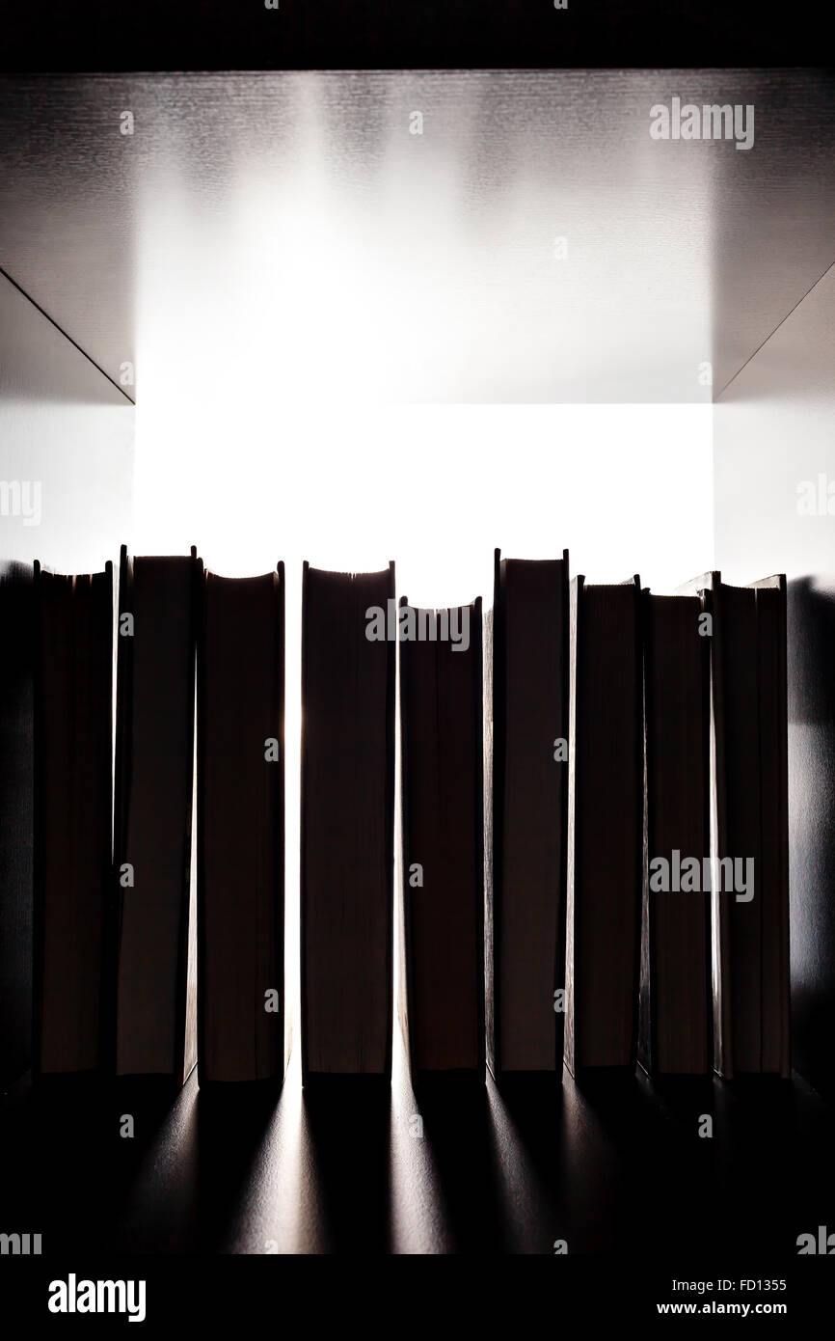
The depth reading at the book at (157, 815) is 0.532 metres.
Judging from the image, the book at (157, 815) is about 0.215 metres long.
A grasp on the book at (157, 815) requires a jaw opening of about 0.030 metres.
